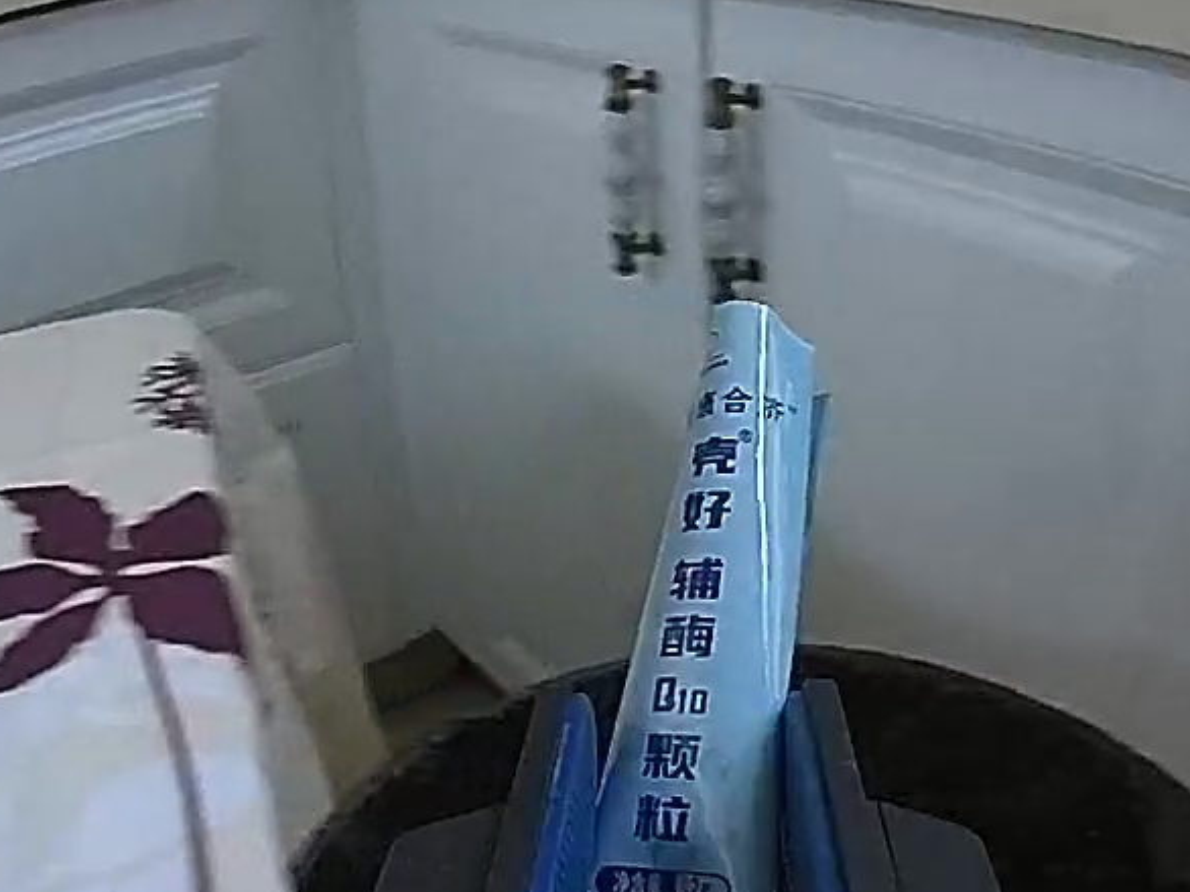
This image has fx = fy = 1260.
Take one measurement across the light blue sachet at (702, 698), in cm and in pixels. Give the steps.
Real size ≈ 1.5 cm
Edge pixels: (626, 688), (781, 709)
Size in the image = √((781 - 626)² + (709 - 688)²) = 156 px
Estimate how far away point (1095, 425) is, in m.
0.514
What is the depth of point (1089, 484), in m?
0.527
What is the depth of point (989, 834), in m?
0.398
